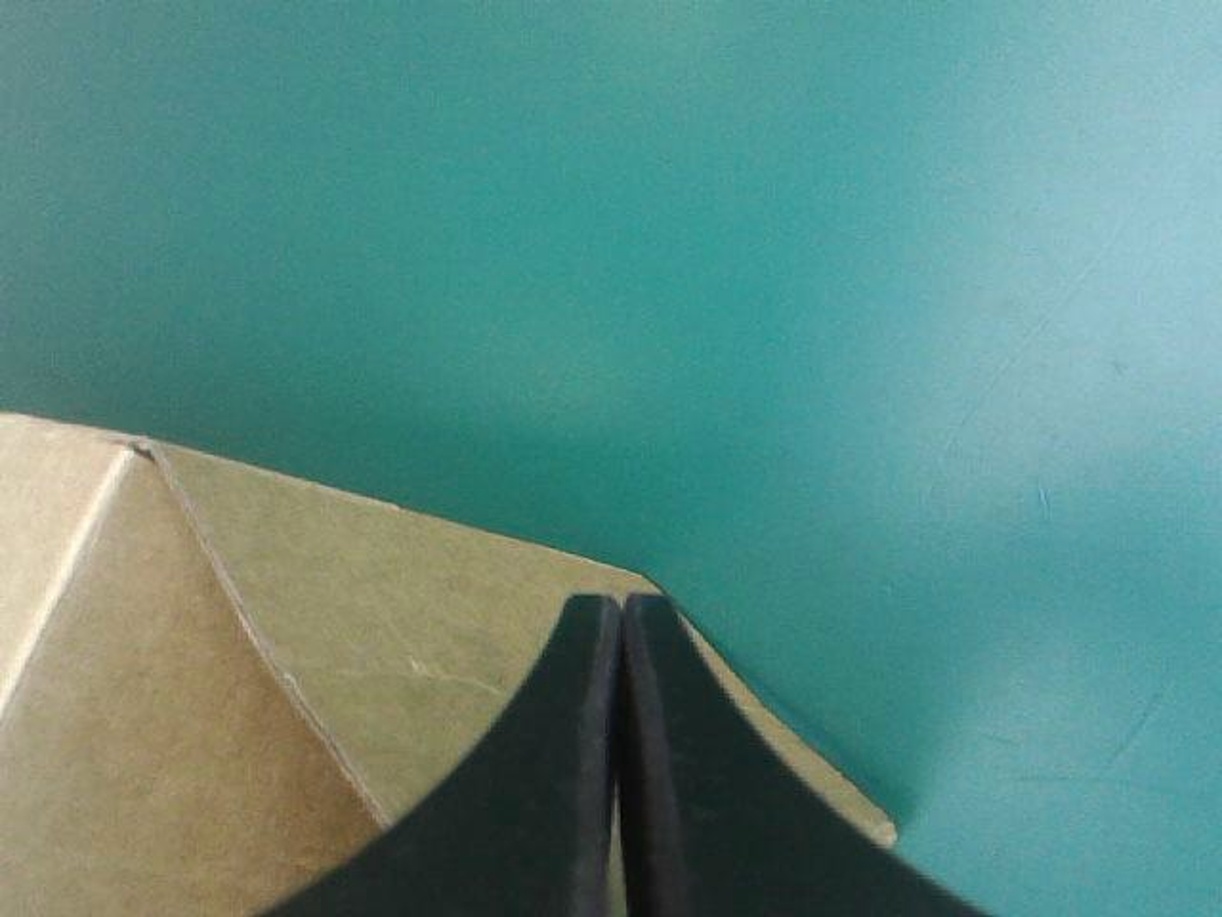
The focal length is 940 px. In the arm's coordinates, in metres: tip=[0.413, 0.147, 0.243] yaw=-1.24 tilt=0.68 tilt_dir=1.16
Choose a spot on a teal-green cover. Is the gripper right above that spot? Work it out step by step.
Teal-green cover: at (808, 314)
Spot straight below the gripper: (908, 575)
Offset right in the image ~ -0.027 m
Offset up in the image ~ 0.075 m
Image right, in the arm's axes = (cos(yaw), sin(yaw)) = (cos(-1.24), sin(-1.24)) = (0.325, -0.946)
Image up, in the arm's axes = (-sin(yaw), cos(yaw)) = (0.946, 0.325)
Move = offset right * image right + offset up * image up = -0.027 * (0.325, -0.946) + 0.075 * (0.946, 0.325) = (0.062, 0.050) m
Goal = tip + move = (0.413, 0.147) + (0.062, 0.050) = (0.475, 0.197) m
Distance to move = sqrt(0.062**2 + 0.050**2) = 0.080 m
Lined up (within 0.02 m)? 0.080 >= 0.02, so no
